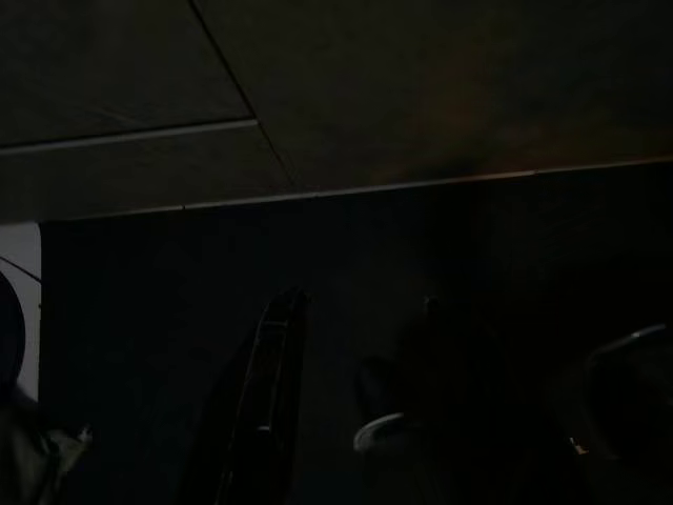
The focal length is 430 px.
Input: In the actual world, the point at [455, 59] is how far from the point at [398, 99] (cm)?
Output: 7.0 centimetres
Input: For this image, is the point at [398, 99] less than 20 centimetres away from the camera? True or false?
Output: false
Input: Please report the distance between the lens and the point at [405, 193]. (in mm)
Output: 679 millimetres
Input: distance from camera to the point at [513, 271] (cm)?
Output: 64.1 centimetres
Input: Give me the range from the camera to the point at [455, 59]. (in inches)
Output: 13.4 inches
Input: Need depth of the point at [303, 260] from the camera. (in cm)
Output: 68.5 centimetres
